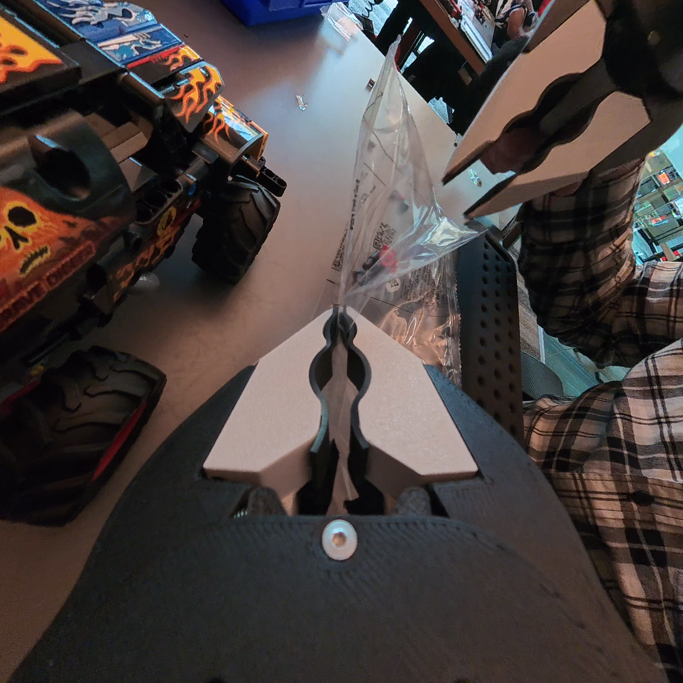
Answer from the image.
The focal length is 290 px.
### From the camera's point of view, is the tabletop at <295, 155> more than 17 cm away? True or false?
True.

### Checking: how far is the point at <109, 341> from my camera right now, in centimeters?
~13.6 cm.

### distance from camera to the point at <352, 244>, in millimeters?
~165 mm.

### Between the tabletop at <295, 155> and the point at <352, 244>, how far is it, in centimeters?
~14.9 cm.

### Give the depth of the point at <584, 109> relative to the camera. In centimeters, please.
~15.4 cm.

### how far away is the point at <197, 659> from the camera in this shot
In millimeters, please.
~38 mm.

